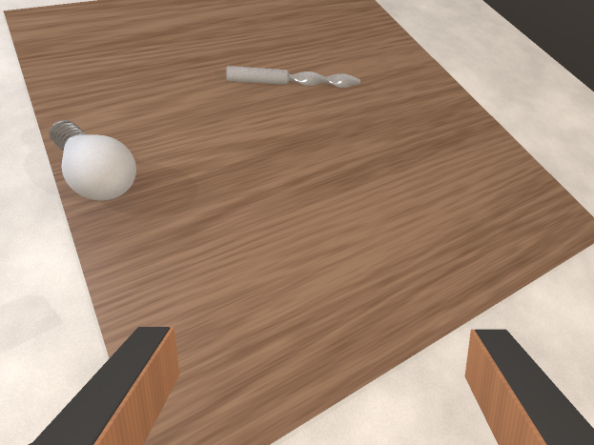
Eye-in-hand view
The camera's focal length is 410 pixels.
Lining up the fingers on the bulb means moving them 5 inches to the left and 1 inch up.
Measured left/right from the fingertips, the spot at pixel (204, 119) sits 4 inches to the left.
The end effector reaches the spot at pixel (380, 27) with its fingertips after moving 2 inches to the right, 5 inches up and 15 inches forward.
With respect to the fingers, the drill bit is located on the left.
